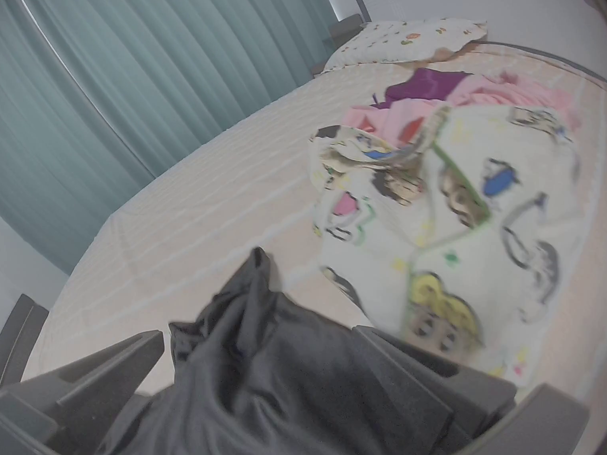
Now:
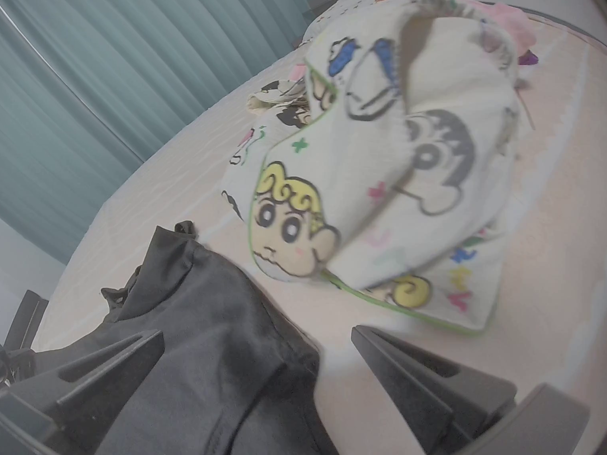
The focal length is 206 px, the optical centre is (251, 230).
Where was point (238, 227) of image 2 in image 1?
[313, 290]
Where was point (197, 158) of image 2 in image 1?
[231, 189]
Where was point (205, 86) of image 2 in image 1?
[224, 108]
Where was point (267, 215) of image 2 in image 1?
[425, 328]
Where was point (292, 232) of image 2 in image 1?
[448, 345]
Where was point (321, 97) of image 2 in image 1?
[448, 193]
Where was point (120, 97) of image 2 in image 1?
[136, 109]
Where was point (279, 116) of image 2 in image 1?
[373, 183]
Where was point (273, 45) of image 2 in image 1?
[292, 70]
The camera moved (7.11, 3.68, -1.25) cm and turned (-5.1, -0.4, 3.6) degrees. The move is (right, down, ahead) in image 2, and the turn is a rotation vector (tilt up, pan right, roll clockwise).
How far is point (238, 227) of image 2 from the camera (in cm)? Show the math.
Match in image 1: (313, 290)
Lens distortion: small
With the camera's turn undone = (313, 290) rotated by (5.1, 0.4, -3.6) degrees = (316, 267)
Shift in x = 316 - 238 = 78 px
Pixels from centre = 316 - 251 = 65 px
Depth = (focal length * move right - pixels from centre * move ahead) / shift = (206 * 7.11 - 65 * (-1.25)) / 78 = (1464.66 - (-81.25)) / 78 = 1545.91 / 78 = 19.8 cm
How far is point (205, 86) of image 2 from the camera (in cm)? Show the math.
Match in image 1: (224, 108)
Lens distortion: too large to triangulate
Estimated depth: about 118.7 cm
